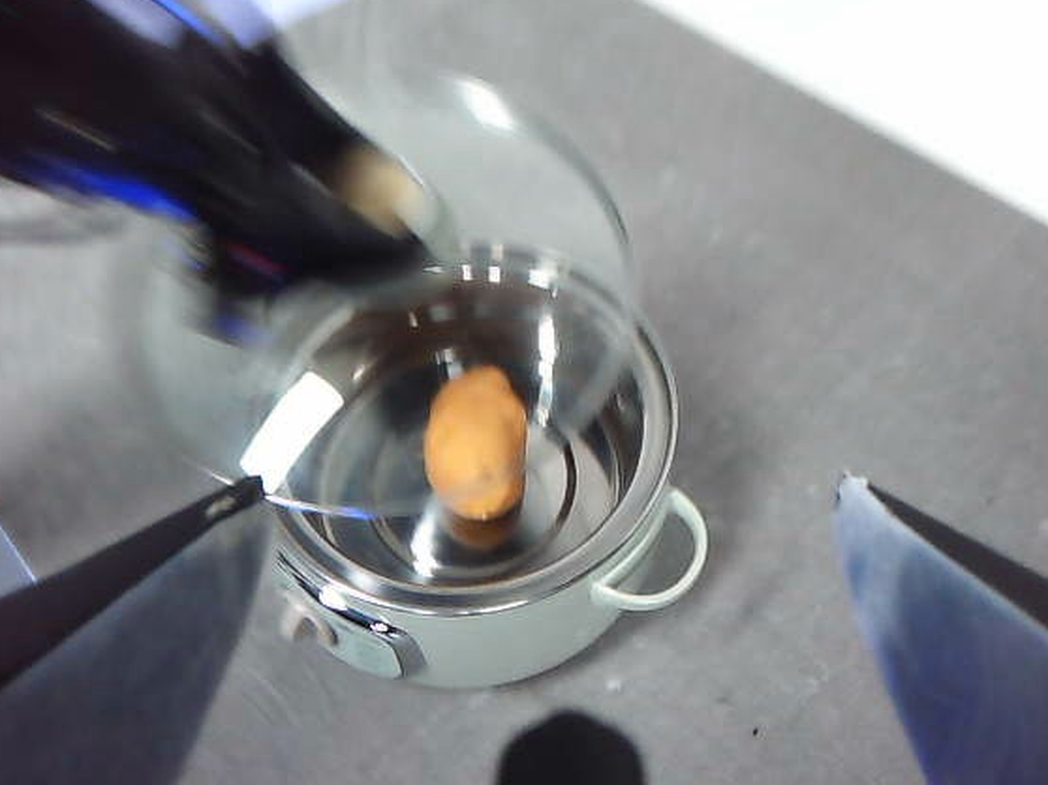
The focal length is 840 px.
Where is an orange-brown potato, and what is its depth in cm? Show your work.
Location: (477, 442)
Endpoints: (475, 369), (475, 519)
Size in pixels = 519 - 369 = 150 px
Real size ≈ 9.1 cm
Distance from the camera = focal length × real size / size in pixels = 840 × 9.1 / 150 = 51.0 cm
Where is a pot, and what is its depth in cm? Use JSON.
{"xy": [508, 635], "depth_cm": 42.9}
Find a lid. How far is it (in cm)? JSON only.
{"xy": [508, 201], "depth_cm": 75.9}
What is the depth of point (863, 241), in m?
0.741
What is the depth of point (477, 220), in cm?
74.4
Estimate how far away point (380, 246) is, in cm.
34.7
